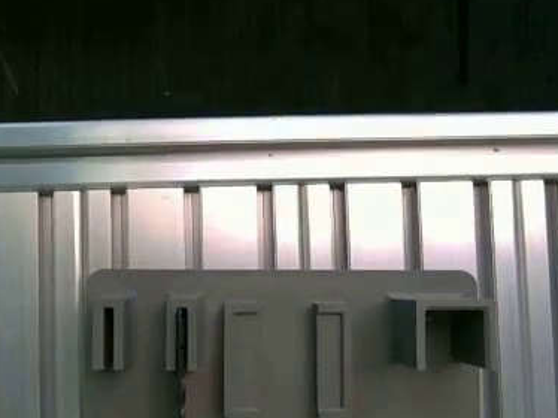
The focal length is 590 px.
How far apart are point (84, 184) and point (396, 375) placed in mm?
195

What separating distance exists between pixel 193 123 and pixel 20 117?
0.915 m

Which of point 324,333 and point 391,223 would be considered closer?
point 324,333

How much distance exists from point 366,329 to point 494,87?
101.4 centimetres

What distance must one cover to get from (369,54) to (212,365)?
99.2cm

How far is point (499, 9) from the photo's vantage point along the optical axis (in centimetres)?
123.7

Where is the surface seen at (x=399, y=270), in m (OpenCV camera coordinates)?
(0.063, 0.033, 0.321)

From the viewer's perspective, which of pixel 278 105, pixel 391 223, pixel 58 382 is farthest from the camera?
pixel 278 105

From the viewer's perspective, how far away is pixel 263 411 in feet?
0.990

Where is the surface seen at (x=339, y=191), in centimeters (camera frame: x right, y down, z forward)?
(3.3, -0.9, 33.2)

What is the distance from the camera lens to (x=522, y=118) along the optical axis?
1.129ft

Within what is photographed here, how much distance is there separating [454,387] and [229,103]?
2.963 ft

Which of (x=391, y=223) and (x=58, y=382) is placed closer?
(x=58, y=382)

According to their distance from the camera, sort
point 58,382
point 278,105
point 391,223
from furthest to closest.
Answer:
point 278,105
point 391,223
point 58,382

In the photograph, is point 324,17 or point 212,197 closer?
point 212,197

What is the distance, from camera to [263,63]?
1.169 metres

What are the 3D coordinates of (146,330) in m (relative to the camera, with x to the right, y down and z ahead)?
(-0.069, 0.063, 0.301)

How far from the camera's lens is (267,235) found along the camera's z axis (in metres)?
0.326

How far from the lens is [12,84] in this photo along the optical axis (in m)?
1.115

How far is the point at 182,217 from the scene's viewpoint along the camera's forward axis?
0.318 meters

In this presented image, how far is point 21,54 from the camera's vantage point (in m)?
1.126

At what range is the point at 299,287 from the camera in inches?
12.28

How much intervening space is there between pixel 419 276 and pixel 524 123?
0.105m
